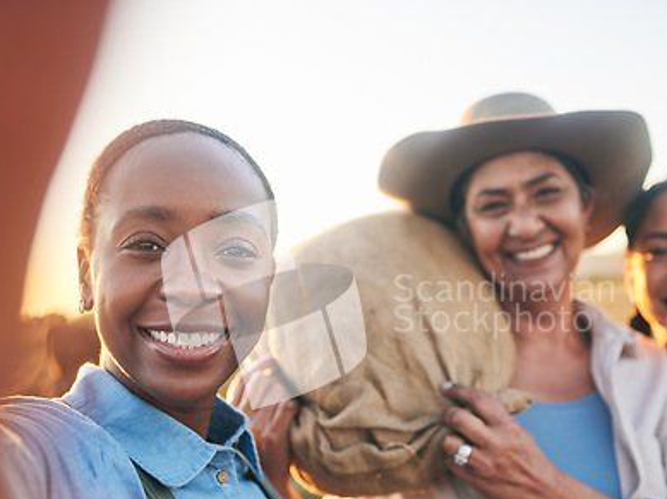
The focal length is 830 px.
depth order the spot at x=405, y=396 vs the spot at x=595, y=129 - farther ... spot at x=595, y=129
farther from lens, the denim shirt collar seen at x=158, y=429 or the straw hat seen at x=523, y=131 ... straw hat
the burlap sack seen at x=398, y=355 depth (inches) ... 42.7
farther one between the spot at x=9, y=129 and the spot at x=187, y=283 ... spot at x=187, y=283
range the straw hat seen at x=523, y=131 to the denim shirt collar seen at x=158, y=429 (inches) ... 28.5
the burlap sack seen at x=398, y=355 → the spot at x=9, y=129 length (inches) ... 27.7
